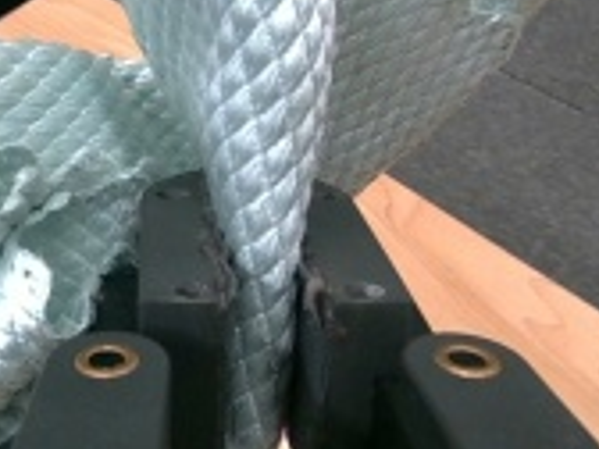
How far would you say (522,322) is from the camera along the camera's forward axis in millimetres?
393

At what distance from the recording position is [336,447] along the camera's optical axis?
0.267 feet

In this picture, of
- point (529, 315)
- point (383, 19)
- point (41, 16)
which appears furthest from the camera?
point (41, 16)

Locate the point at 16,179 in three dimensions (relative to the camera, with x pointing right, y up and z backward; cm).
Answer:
(-3.4, 0.5, -8.8)

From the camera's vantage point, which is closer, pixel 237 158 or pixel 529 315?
pixel 237 158

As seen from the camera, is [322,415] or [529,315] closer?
[322,415]

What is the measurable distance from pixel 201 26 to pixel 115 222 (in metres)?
0.028

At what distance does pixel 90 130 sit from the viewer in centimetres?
9.3

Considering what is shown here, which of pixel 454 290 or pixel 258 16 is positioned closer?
pixel 258 16

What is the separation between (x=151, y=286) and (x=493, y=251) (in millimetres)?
358

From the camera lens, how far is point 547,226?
1204 mm

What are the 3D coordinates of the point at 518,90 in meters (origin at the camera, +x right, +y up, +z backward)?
(0.358, 0.225, -1.358)

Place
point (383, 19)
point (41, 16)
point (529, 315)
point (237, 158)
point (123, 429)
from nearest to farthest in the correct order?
point (123, 429)
point (237, 158)
point (383, 19)
point (529, 315)
point (41, 16)

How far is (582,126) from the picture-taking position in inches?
51.36

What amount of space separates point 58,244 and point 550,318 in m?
0.337

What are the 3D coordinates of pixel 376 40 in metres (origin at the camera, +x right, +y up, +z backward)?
(0.010, 0.025, -0.108)

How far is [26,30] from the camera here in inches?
21.39

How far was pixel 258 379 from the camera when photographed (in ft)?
0.293

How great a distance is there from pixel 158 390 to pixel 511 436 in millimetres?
29

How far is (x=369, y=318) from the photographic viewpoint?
0.257 feet

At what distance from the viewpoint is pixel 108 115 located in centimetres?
9.3

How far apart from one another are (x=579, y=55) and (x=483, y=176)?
316 mm
